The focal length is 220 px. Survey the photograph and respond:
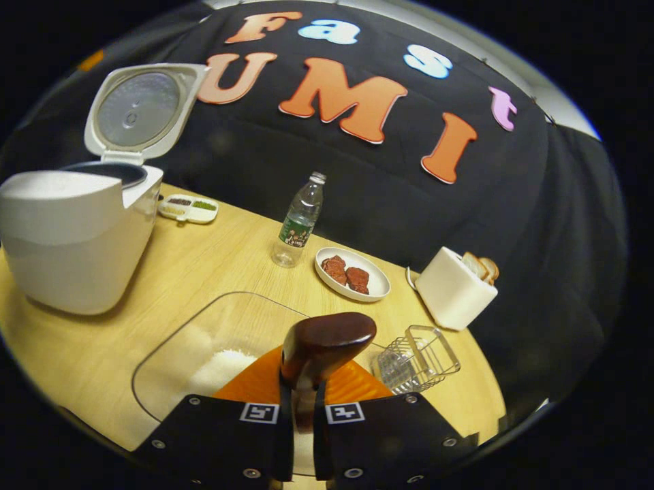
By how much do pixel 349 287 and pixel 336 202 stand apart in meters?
0.375

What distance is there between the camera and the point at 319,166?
674mm

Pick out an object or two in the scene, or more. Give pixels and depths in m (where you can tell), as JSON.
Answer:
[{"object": "small divided dish", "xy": [188, 208], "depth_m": 0.489}, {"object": "water bottle", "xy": [296, 221]}, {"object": "rice cooker", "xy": [67, 237]}, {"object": "wooden table", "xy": [217, 273], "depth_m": 0.343}, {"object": "wire chopstick holder", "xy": [417, 358]}, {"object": "dark wooden spoon", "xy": [328, 339], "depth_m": 0.067}]

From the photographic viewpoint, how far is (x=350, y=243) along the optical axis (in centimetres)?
79.7

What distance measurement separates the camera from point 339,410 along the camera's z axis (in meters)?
0.060

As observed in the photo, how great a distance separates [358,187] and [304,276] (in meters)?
0.419

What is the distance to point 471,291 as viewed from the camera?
0.414m

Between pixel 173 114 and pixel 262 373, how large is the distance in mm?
430

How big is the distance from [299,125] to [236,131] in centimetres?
21.7

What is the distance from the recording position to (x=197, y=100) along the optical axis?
20.94 inches

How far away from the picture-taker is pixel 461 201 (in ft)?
2.350

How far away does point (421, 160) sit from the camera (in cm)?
65.9

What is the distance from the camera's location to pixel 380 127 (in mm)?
608

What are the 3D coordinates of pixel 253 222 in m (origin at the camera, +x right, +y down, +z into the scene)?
(-0.212, -0.077, 0.609)

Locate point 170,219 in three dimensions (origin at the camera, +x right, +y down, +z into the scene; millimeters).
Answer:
(-378, -75, 431)

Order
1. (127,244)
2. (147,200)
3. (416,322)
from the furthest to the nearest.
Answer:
(416,322) → (147,200) → (127,244)

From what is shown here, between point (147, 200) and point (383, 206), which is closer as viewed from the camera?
point (147, 200)

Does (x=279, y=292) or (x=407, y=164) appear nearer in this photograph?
(x=279, y=292)
